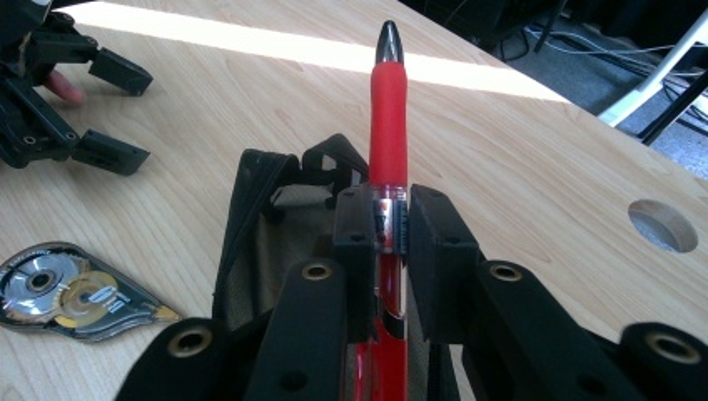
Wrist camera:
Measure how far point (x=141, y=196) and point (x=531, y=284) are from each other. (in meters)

Close to 0.257 m.

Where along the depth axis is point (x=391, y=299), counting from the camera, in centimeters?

Around 10.1 cm.

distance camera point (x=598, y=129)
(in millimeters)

Maybe 347 mm.

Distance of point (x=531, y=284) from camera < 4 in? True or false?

True

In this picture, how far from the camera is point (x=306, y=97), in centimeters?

33.3 cm.

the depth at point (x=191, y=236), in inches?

It's about 9.3 in away.

